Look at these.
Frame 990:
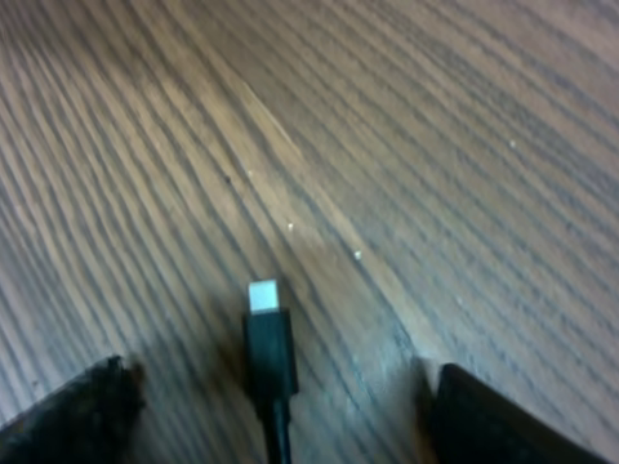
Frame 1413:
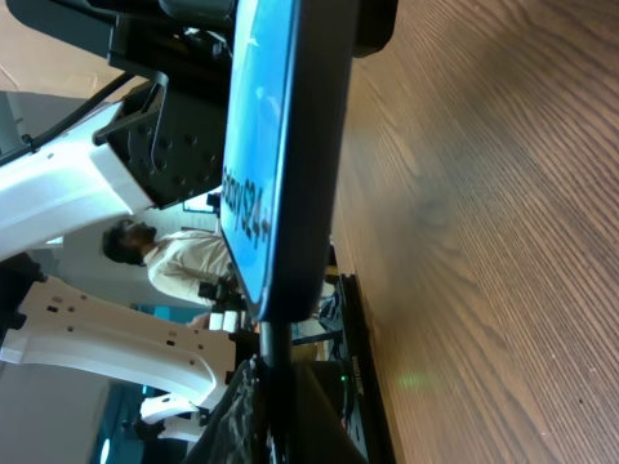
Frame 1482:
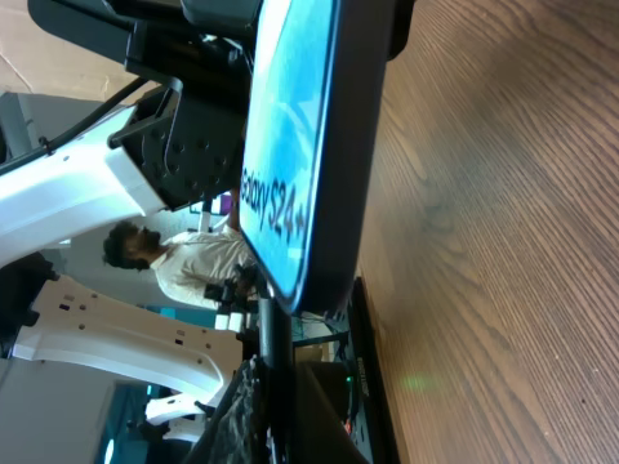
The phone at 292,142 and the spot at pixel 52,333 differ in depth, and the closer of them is the phone at 292,142.
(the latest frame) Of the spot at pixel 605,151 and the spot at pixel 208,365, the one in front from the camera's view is the spot at pixel 605,151.
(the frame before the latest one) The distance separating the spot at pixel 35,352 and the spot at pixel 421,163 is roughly 37.4 centimeters.
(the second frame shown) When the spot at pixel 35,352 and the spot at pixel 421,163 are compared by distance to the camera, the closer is the spot at pixel 35,352.
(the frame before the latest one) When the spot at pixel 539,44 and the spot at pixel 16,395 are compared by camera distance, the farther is the spot at pixel 16,395.
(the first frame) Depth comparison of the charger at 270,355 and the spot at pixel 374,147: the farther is the spot at pixel 374,147.
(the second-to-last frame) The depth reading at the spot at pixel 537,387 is 23.7 centimeters.
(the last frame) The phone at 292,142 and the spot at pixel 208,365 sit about 36.9 centimeters from each other.
